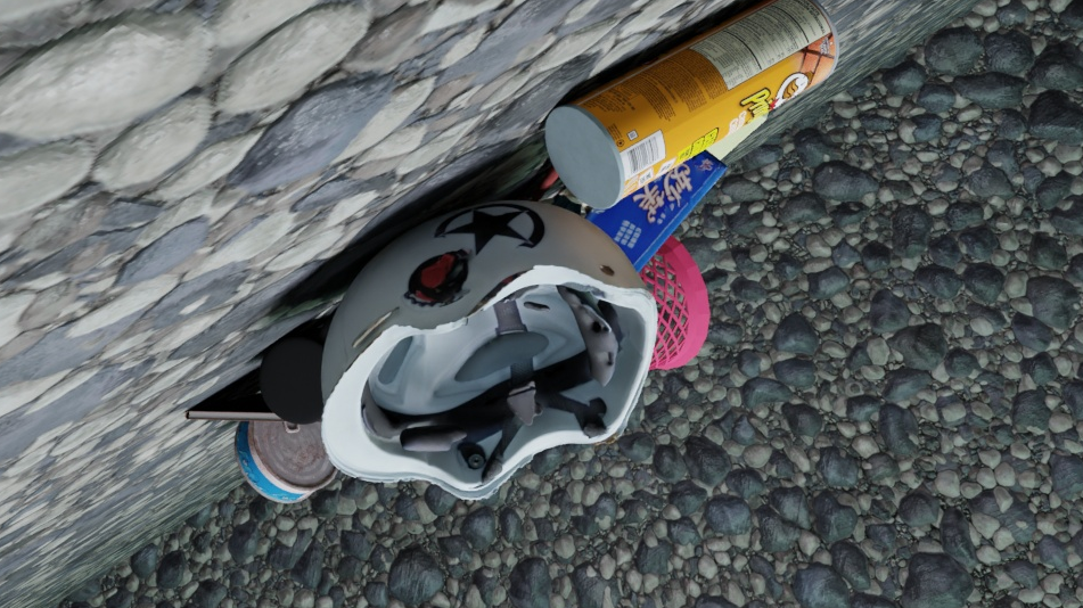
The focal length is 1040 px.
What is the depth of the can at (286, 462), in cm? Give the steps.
Edge pixels: (239, 465), (334, 466)
Actual span: about 11.9 cm
Apparent span = sqrt((334 - 239)^2 + (466 - 465)^2) = 95 px
Depth = focal length * actual span / apparent span = 1040 * 11.9 / 95 = 130.3 cm
